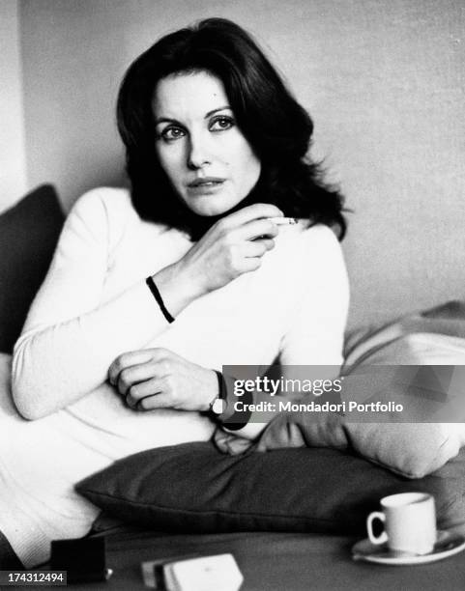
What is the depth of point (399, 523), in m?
0.774
